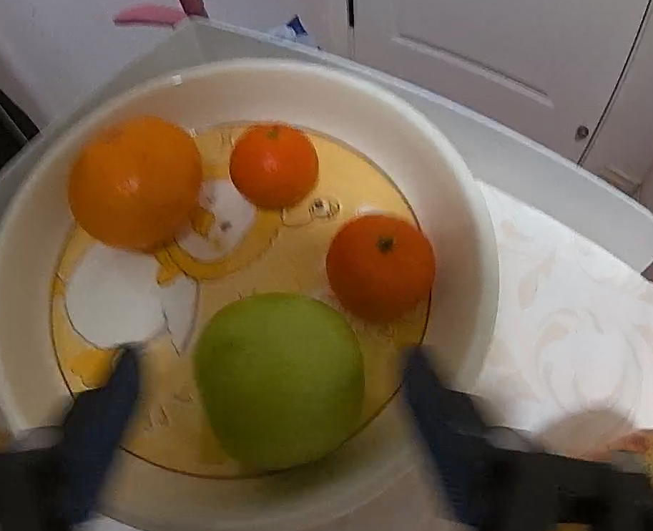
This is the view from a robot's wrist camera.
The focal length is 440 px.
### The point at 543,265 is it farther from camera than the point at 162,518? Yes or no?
yes

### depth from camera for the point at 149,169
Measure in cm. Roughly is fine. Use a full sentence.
Relative to the camera, the point at 149,169 sits at a depth of 15cm.

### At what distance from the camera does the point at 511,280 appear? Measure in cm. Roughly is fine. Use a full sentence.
The point at 511,280 sits 17cm from the camera.

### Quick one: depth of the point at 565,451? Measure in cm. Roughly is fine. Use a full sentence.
The z-distance from the camera to the point at 565,451 is 14cm.

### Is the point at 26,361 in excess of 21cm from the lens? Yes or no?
no

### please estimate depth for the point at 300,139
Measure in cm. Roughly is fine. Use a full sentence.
The distance between the lens and the point at 300,139 is 17cm.

